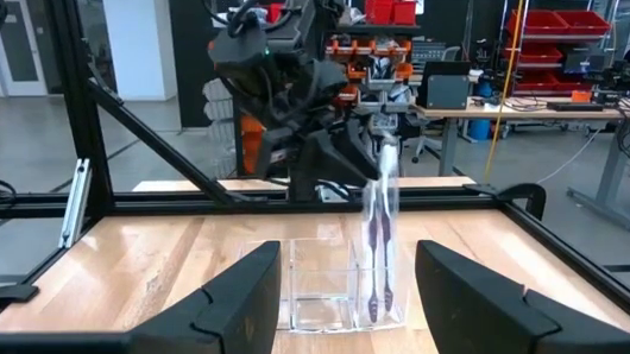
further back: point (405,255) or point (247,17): point (405,255)
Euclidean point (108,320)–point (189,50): 3.63m
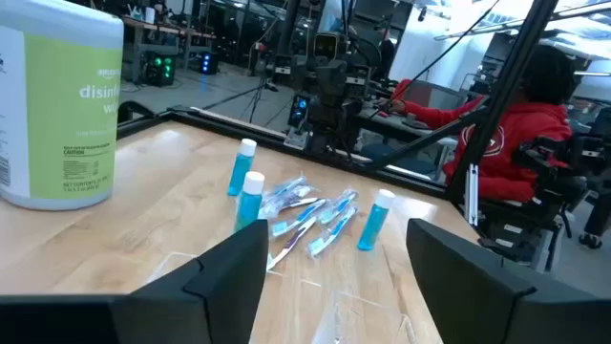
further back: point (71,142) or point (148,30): point (148,30)
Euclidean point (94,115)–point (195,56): 5.50m
